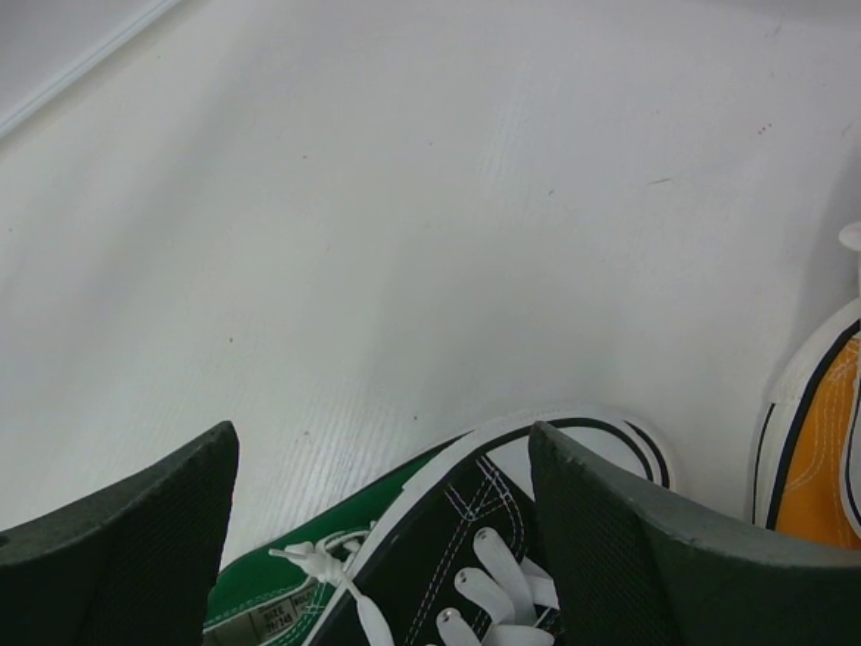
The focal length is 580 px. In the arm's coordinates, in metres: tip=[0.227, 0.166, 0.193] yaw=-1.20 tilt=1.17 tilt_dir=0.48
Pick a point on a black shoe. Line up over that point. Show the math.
Black shoe: at (464, 576)
Going straight down, the gripper lands at: (440, 469)
Gap right in the image ≈ 0.010 m
Gap up in the image ≈ -0.040 m
Image right, in the arm's axes = (cos(yaw), sin(yaw)) = (cos(-1.20), sin(-1.20)) = (0.362, -0.932)
Image up, in the arm's axes = (-sin(yaw), cos(yaw)) = (0.932, 0.362)
Move = gap right * image right + gap up * image up = 0.010 * (0.362, -0.932) + (-0.040) * (0.932, 0.362) = (-0.034, -0.024) m
Target = tip + move = (0.227, 0.166) + (-0.034, -0.024) = (0.193, 0.142) m
Distance to move = sqrt((-0.034)^2 + (-0.024)^2) = 0.042 m
Already lined up (within 0.02 m)? 0.042 >= 0.02, so no
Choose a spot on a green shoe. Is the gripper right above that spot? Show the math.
Green shoe: at (289, 590)
Going straight down, the gripper lands at: (440, 469)
Gap right in the image ≈ -0.081 m
Gap up in the image ≈ -0.052 m
Image right, in the arm's axes = (cos(yaw), sin(yaw)) = (cos(-1.20), sin(-1.20)) = (0.362, -0.932)
Image up, in the arm's axes = (-sin(yaw), cos(yaw)) = (0.932, 0.362)
Move = gap right * image right + gap up * image up = -0.081 * (0.362, -0.932) + (-0.052) * (0.932, 0.362) = (-0.078, 0.057) m
Target = tip + move = (0.227, 0.166) + (-0.078, 0.057) = (0.149, 0.223) m
Distance to move = sqrt((-0.078)^2 + 0.057^2) = 0.097 m
Lined up (within 0.02 m)? 0.097 >= 0.02, so no
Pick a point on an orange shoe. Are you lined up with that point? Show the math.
Orange shoe: at (817, 458)
Going straight down, the gripper lands at: (440, 469)
Gap right in the image ≈ 0.161 m
Gap up in the image ≈ 0.003 m
Image right, in the arm's axes = (cos(yaw), sin(yaw)) = (cos(-1.20), sin(-1.20)) = (0.362, -0.932)
Image up, in the arm's axes = (-sin(yaw), cos(yaw)) = (0.932, 0.362)
Move = gap right * image right + gap up * image up = 0.161 * (0.362, -0.932) + 0.003 * (0.932, 0.362) = (0.061, -0.149) m
Target = tip + move = (0.227, 0.166) + (0.061, -0.149) = (0.288, 0.017) m
Distance to move = sqrt(0.061^2 + (-0.149)^2) = 0.161 m
Lined up (within 0.02 m)? 0.161 >= 0.02, so no
